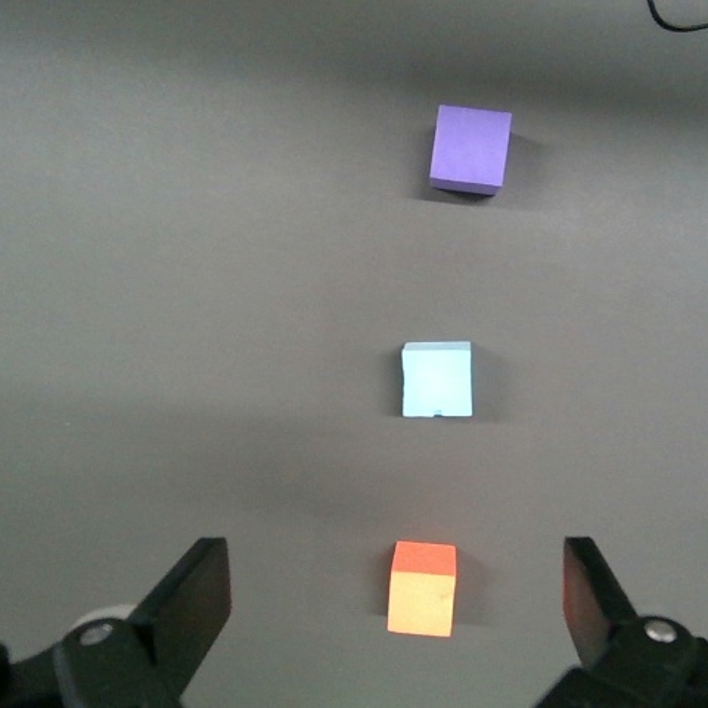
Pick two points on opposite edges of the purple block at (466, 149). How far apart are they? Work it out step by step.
Real size ≈ 6.3 cm
Edge pixels: (432, 145), (507, 155)
Apparent size = √((507 - 432)² + (155 - 145)²) = 76 px
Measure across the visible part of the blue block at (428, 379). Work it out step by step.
Real size ≈ 6.2 cm
Edge pixels: (401, 379), (472, 379)
Apparent size = 472 - 401 = 71 px
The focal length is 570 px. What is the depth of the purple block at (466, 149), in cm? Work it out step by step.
Depth = focal length × real size / apparent size = 570 × 6.3 / 76 = 47.2 cm
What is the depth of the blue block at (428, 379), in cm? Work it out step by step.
Depth = focal length × real size / apparent size = 570 × 6.2 / 71 = 49.8 cm
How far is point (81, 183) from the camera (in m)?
0.55
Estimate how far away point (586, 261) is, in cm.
53.9
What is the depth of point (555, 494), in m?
0.57
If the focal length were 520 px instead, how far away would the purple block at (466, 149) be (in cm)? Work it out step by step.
Depth = focal length × real size / apparent size = 520 × 6.3 / 76 = 43.1 cm
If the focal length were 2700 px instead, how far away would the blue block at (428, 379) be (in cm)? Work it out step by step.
Depth = focal length × real size / apparent size = 2700 × 6.2 / 71 = 235.8 cm
